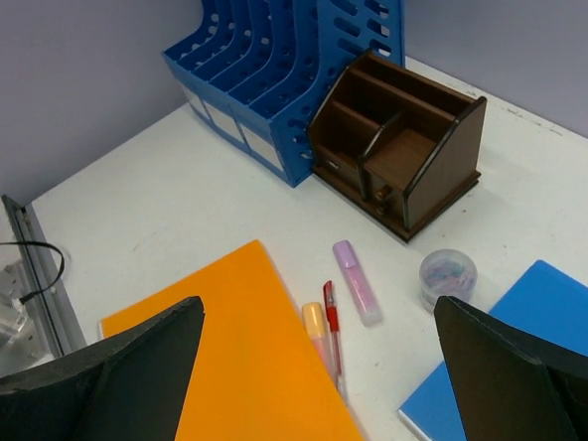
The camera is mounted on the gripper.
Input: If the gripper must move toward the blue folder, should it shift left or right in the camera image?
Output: right
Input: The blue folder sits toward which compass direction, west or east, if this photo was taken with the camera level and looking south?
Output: west
